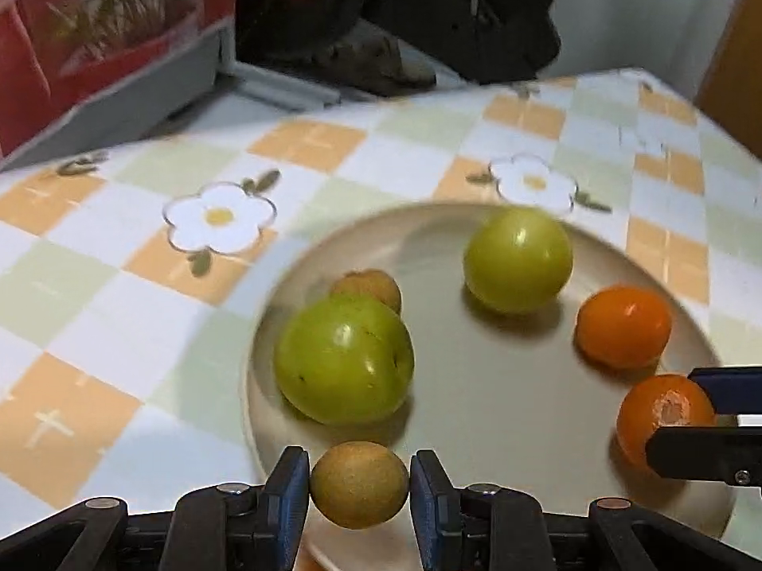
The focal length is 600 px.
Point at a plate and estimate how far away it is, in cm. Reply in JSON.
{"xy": [507, 403], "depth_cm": 23.1}
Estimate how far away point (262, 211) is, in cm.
30.0
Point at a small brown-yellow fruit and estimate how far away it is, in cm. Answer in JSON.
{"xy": [357, 479], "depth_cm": 14.5}
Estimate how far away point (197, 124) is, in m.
1.171
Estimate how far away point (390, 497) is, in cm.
14.6
